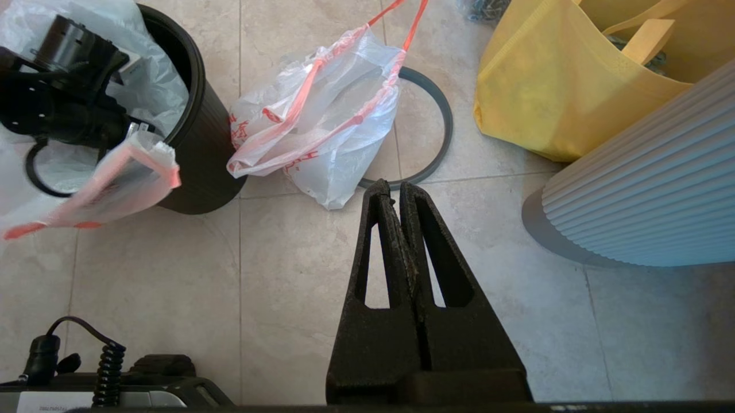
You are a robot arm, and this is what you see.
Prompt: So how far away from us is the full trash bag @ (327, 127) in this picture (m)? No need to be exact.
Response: 0.55

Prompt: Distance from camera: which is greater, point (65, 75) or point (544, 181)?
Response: point (544, 181)

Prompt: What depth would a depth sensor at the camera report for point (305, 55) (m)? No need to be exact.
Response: 0.71

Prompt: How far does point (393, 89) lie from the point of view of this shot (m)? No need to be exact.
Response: 0.55

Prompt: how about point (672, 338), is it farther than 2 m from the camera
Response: no

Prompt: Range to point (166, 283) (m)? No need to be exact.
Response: 0.65

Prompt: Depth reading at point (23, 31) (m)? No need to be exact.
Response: 0.43

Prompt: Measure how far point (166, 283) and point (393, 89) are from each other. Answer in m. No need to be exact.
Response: 0.51

